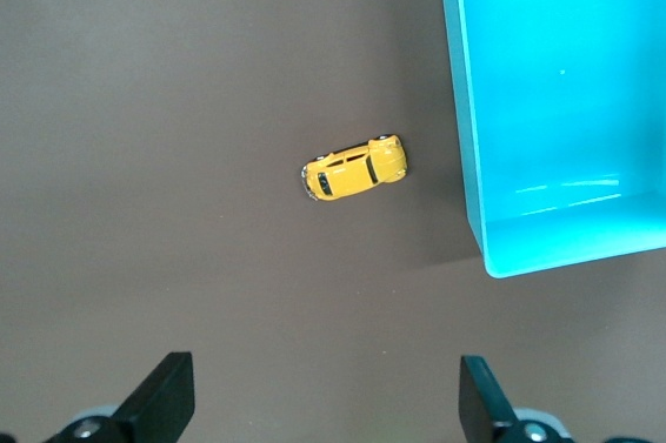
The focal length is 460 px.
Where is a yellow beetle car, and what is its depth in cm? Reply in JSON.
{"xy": [353, 169], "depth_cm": 45.4}
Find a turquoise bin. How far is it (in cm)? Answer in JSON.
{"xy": [591, 22], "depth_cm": 44.5}
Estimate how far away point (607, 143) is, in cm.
48.9
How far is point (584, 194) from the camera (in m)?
0.51
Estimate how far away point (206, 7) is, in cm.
42.9
